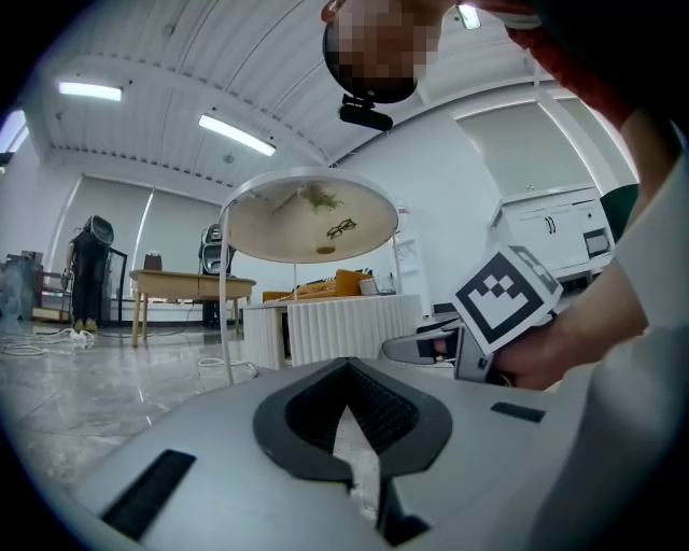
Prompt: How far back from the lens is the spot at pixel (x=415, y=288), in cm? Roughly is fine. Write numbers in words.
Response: one hundred forty-six centimetres

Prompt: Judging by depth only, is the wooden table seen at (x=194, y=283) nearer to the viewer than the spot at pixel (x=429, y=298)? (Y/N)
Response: Y

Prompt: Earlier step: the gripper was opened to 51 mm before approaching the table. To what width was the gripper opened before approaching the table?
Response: 51 mm

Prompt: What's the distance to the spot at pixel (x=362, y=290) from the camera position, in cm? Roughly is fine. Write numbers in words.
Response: one hundred fifty-four centimetres

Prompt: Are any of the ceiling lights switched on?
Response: Yes, the ceiling lights are on.

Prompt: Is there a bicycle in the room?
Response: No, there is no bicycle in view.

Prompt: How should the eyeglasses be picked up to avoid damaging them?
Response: Gently, by the frame

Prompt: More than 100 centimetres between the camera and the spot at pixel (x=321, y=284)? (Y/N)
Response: Y

